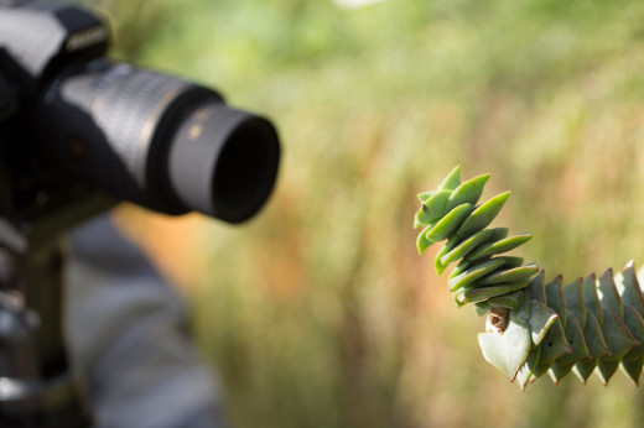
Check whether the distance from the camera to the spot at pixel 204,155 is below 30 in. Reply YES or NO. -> YES
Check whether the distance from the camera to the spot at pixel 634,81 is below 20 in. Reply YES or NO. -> NO
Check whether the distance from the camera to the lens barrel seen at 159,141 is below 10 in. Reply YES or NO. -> NO
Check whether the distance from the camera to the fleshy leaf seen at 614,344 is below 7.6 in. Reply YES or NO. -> NO
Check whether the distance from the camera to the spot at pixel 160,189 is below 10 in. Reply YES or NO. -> NO
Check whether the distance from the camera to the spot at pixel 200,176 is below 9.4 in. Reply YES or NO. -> NO
